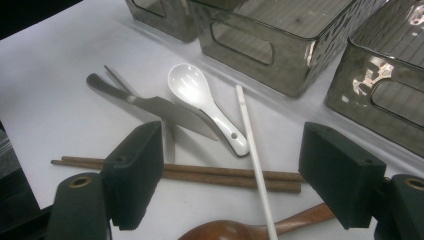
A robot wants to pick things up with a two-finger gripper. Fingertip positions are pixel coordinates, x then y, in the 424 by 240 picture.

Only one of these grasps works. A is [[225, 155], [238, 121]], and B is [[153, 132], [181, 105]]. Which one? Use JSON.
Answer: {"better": "B", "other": "off_balance"}

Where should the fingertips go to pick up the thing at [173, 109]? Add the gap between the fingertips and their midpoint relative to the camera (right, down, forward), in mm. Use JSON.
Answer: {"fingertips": [[140, 125], [148, 96]], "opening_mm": 42, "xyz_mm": [-77, -12, 251]}

